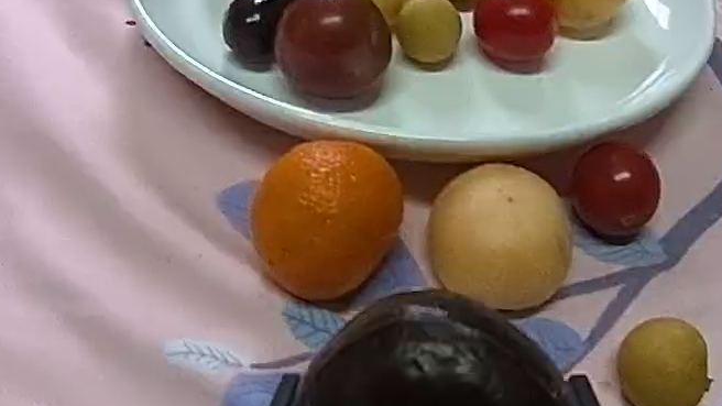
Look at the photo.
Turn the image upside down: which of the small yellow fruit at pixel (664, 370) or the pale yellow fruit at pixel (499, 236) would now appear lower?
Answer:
the pale yellow fruit
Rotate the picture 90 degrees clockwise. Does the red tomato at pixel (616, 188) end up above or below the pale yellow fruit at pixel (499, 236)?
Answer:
below
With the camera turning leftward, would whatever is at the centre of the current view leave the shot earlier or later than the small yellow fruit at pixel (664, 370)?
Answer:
later
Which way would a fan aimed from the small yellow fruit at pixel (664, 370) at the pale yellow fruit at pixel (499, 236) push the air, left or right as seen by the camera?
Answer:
left
